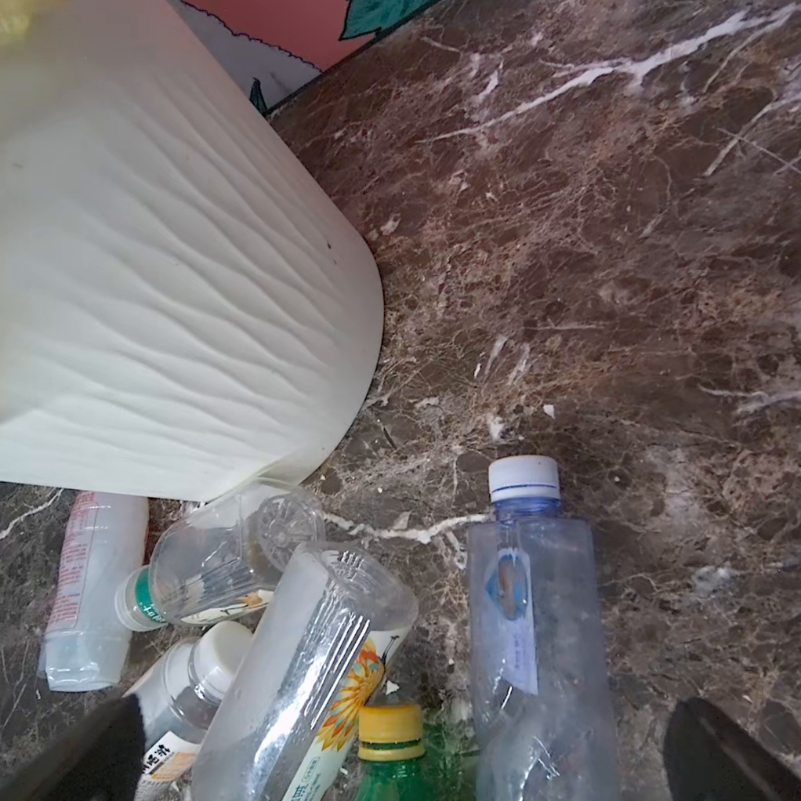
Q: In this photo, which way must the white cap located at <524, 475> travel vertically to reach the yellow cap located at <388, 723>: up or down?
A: down
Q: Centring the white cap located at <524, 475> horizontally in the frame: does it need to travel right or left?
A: left
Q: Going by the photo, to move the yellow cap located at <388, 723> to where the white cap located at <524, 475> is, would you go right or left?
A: right
